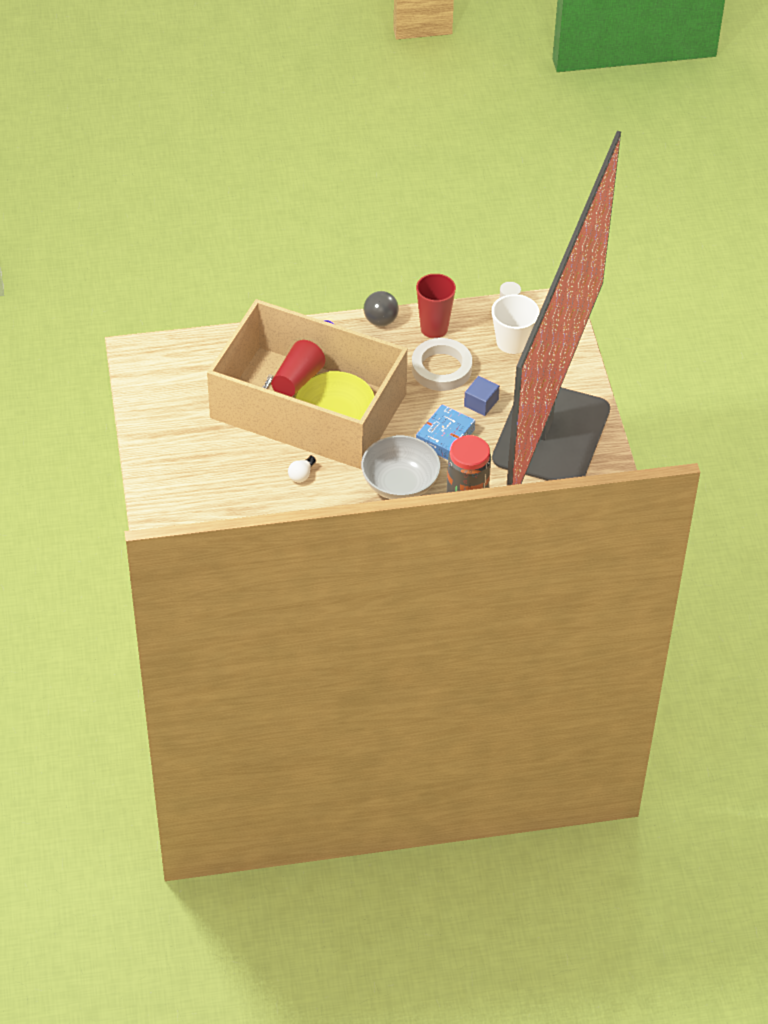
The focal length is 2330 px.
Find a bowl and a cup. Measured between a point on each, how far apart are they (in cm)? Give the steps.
Bowl: pixel (400, 467), depth ≈ 413.7 cm
Cup: pixel (435, 304), depth ≈ 426.3 cm
Difference across the image ≈ 30.7 cm
Depth difference = 426.3 - 413.7 = 12.6 cm
Straight-line distance = sqrt(difference across the image^2 + depth difference^2) = sqrt(30.7^2 + 12.6^2) = 33.2 cm
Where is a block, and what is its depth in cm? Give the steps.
Location: (481, 395)
Edge pixels: (474, 410), (488, 380)
Apparent size = sqrt((488 - 474)^2 + (410 - 380)^2) = 33 px
Real size ≈ 6.0 cm
Depth = focal length * real size / apparent size = 2330 * 6.0 / 33 = 423.6 cm
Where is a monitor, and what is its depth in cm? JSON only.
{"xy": [541, 403], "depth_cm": 395.4}
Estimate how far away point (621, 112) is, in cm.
586.8
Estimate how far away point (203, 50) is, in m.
6.00
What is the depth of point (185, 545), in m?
3.67
